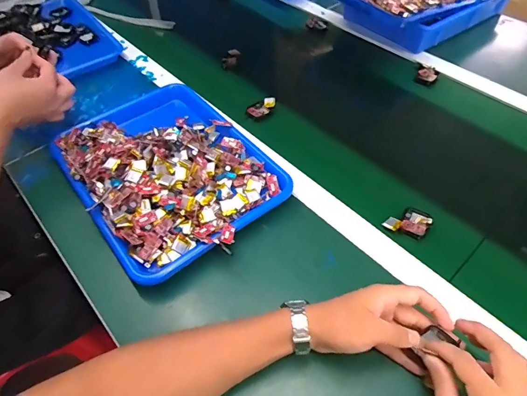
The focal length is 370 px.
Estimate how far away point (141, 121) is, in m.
0.523
